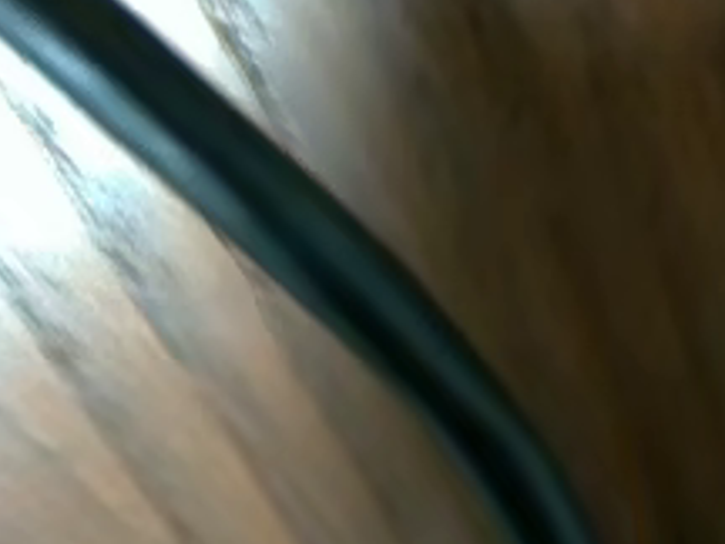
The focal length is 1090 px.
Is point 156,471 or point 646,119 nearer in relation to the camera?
point 646,119

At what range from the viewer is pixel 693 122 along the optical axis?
0.064 metres

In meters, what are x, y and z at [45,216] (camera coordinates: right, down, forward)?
(-0.019, -0.003, 0.074)

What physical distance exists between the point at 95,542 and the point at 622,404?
4.2cm

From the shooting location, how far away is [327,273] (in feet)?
0.232

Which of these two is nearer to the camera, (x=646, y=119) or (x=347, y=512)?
(x=646, y=119)

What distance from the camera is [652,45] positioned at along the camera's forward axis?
0.203 ft

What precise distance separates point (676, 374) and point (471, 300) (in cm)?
1.6

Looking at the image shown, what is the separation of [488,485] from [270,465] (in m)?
0.016

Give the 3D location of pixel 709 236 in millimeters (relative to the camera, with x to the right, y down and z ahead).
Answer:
(22, -2, 68)

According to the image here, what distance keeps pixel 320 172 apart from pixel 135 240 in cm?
1.3

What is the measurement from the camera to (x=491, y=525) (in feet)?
0.281

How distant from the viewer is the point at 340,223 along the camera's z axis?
0.229 ft

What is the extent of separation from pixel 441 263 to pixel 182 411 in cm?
2.3

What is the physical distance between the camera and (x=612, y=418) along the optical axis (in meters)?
0.078

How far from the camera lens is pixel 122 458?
0.085 metres

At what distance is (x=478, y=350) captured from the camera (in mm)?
76

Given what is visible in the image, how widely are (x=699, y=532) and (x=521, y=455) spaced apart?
0.018 metres

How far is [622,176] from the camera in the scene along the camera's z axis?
6.7 cm

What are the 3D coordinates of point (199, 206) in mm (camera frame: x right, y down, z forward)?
(-9, -4, 70)
